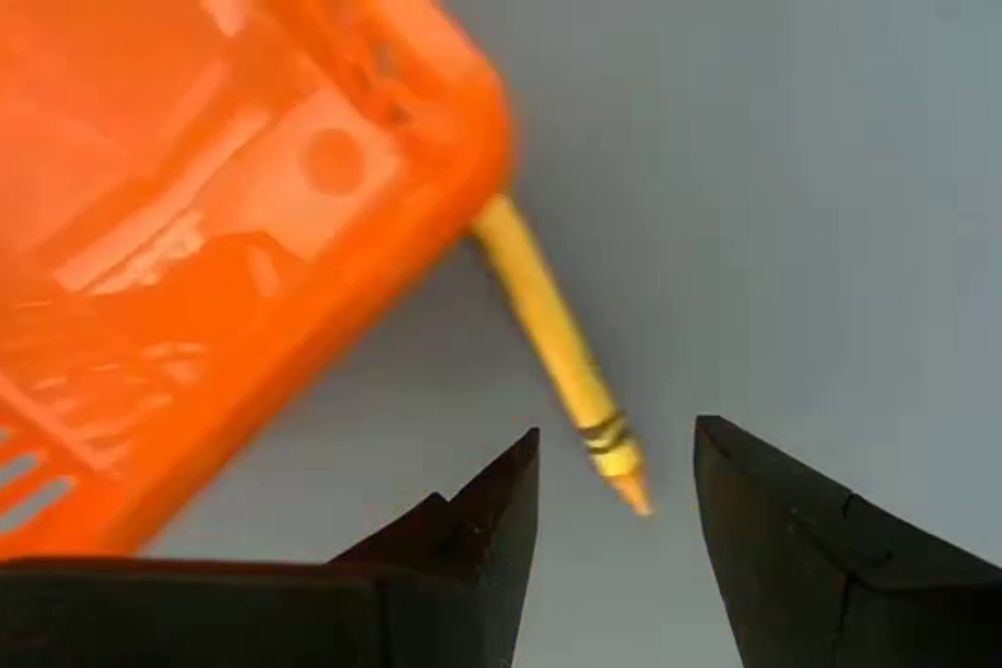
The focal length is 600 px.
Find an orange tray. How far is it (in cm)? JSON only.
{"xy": [153, 260], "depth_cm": 11.2}
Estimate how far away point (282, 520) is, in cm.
12.7
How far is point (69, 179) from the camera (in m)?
0.107
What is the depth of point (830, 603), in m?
0.061
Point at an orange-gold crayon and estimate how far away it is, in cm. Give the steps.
Pixel: (552, 344)
Opposite edges: (486, 203), (650, 515)
Size in pixels = √((650 - 486)² + (515 - 203)²) = 352 px
Physical size ≈ 7.4 cm
Depth = focal length × physical size / size in pixels = 600 × 7.4 / 352 = 12.6 cm
